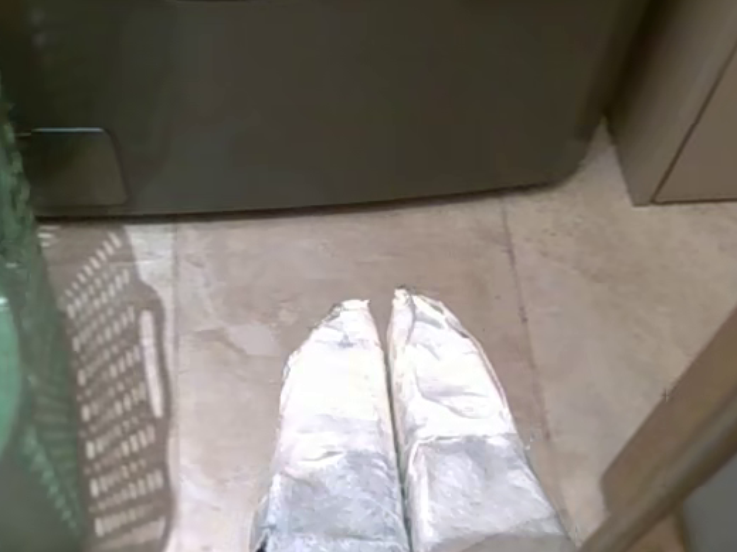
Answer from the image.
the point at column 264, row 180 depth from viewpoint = 872 millimetres
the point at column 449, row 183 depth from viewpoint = 917 millimetres
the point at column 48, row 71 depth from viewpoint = 741 millimetres
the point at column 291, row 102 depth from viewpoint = 793 millimetres
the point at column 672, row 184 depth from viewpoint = 930 millimetres
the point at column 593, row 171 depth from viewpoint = 986 millimetres
